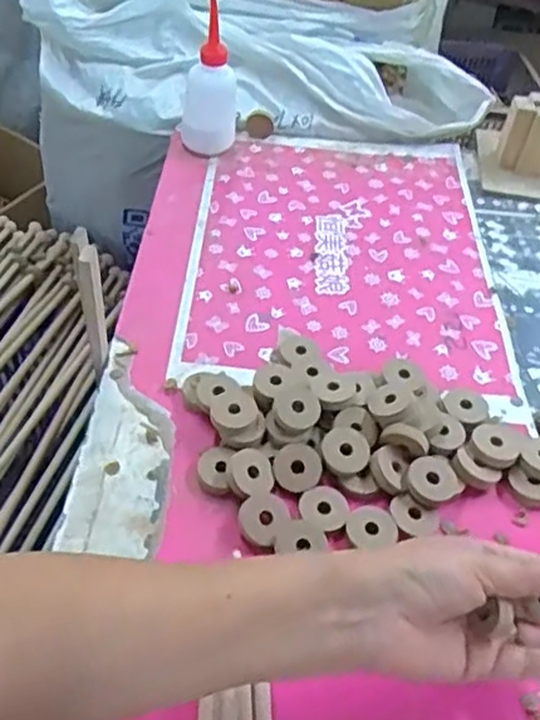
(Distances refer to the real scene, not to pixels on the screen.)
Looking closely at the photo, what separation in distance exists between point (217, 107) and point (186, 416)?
0.413 m

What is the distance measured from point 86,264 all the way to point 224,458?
6.75 inches

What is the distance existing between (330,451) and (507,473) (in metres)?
0.132

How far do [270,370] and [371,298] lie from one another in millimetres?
150

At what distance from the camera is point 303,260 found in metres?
0.697

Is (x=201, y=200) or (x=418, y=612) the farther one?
(x=201, y=200)

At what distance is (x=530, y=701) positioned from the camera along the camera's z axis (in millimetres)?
446

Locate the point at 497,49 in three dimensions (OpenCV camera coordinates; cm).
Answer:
(60.7, -82.7, 185.6)

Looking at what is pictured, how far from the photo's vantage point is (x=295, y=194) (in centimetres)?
76.7

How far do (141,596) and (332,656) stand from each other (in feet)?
0.337

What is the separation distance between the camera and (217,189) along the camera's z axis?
753 mm

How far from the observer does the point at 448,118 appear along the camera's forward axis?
0.840 meters

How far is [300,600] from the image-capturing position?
370 millimetres

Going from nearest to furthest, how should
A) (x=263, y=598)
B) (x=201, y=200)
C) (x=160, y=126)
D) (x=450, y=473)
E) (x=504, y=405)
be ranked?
(x=263, y=598), (x=450, y=473), (x=504, y=405), (x=201, y=200), (x=160, y=126)

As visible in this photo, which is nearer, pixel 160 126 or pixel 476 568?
pixel 476 568

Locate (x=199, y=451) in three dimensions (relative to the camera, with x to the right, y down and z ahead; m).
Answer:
(-0.053, 0.068, 0.534)

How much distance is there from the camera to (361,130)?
0.830 m

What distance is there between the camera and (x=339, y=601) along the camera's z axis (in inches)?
14.68

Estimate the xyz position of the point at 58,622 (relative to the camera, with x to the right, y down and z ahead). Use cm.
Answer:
(-9.6, 11.9, 32.6)

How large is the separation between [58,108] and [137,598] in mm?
721

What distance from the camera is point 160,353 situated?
59.7 cm

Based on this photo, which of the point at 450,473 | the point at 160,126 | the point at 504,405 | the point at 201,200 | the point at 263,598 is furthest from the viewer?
the point at 160,126

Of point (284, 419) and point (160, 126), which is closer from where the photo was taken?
point (284, 419)
